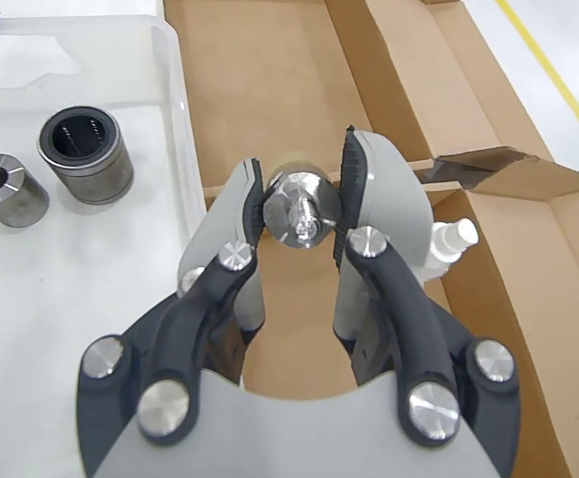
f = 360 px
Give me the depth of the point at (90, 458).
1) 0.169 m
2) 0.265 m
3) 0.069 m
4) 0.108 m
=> 3) 0.069 m
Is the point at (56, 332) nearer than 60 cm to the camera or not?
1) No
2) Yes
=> 2) Yes
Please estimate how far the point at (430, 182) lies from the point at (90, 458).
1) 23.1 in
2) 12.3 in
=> 2) 12.3 in
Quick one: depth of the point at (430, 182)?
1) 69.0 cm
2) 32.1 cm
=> 2) 32.1 cm
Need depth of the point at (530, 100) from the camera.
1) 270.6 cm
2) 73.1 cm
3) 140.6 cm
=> 3) 140.6 cm
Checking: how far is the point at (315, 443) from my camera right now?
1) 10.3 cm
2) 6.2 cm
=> 2) 6.2 cm
